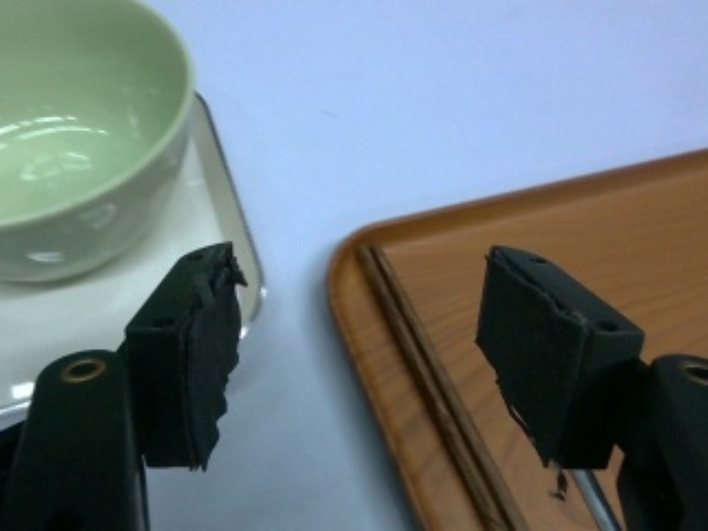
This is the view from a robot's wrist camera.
What is the depth separation between the spot at (231, 485) and the white tabletop at (465, 100), the farther of the two?
(A) 0.08 m (B) 0.13 m (C) 0.23 m
B
Looking at this photo, is the spot at (490, 494) farther from the camera than the spot at (558, 448)?
(A) No (B) Yes
B
is the spot at (571, 297) behind the spot at (359, 200) depth-wise
(A) No (B) Yes
A
So how far away from us is the spot at (231, 479) in this picture?
(A) 0.38 m (B) 0.24 m (C) 0.16 m
C
Let me know the depth of the spot at (45, 76).
(A) 0.05 m (B) 0.19 m (C) 0.10 m
B
